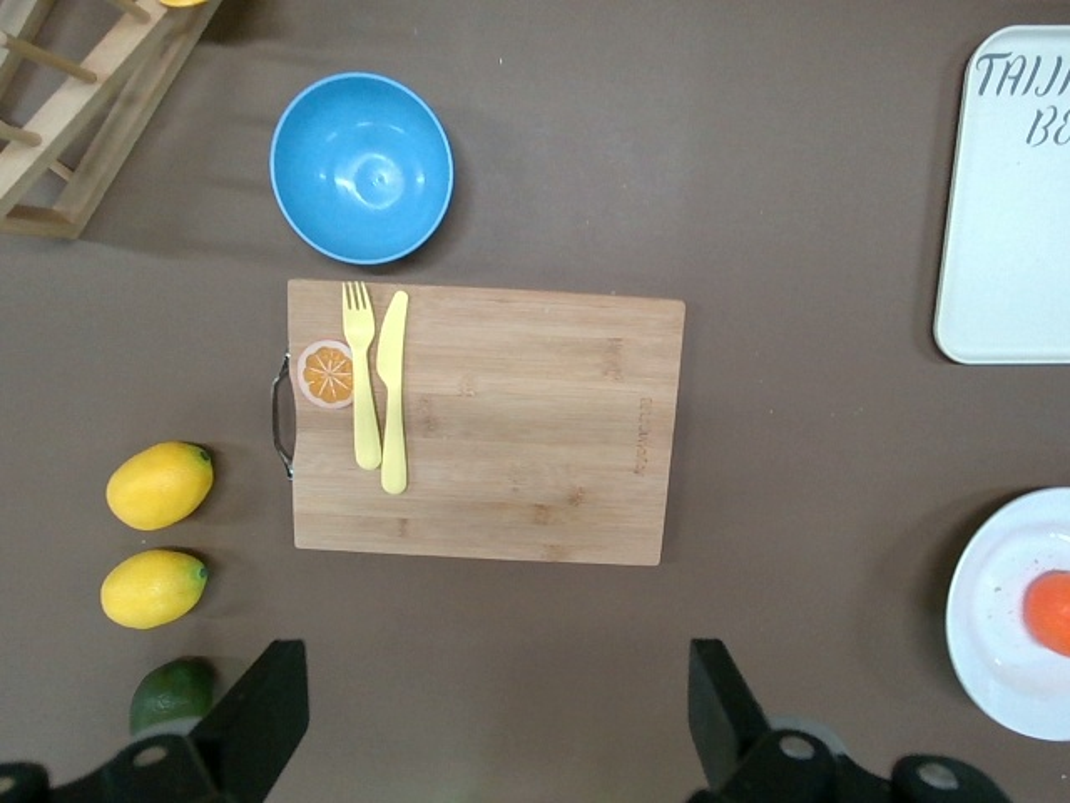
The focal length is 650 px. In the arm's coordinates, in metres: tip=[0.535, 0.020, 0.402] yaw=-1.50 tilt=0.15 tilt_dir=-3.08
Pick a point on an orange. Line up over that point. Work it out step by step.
Orange: at (325, 367)
Spot straight below the gripper: (528, 372)
Offset right in the picture ≈ -0.170 m
Offset up in the picture ≈ 0.009 m
Picture right, in the arm's axes = (cos(yaw), sin(yaw)) = (cos(-1.50), sin(-1.50)) = (0.071, -0.997)
Picture up, in the arm's axes = (-sin(yaw), cos(yaw)) = (0.997, 0.071)
Move = offset right * picture right + offset up * picture up = -0.170 * (0.071, -0.997) + 0.009 * (0.997, 0.071) = (-0.003, 0.170) m
New position = tip + move = (0.535, 0.020) + (-0.003, 0.170) = (0.532, 0.190) m
Length of the move = sqrt((-0.003)^2 + 0.170^2) = 0.170 m
Lined up before moving (within 0.02 m)? 0.170 >= 0.02, so no
